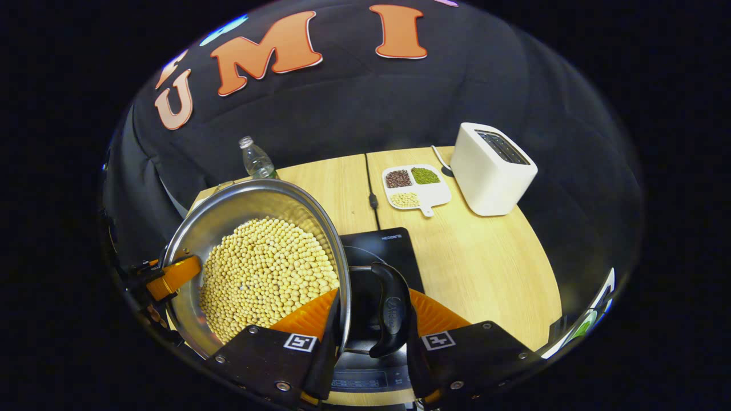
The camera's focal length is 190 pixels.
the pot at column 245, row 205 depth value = 211 mm
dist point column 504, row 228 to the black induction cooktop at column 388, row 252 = 298 mm
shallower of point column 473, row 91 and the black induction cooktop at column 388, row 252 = the black induction cooktop at column 388, row 252
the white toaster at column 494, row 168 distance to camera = 277 mm
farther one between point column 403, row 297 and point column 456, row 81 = point column 456, row 81
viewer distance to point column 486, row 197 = 327 mm
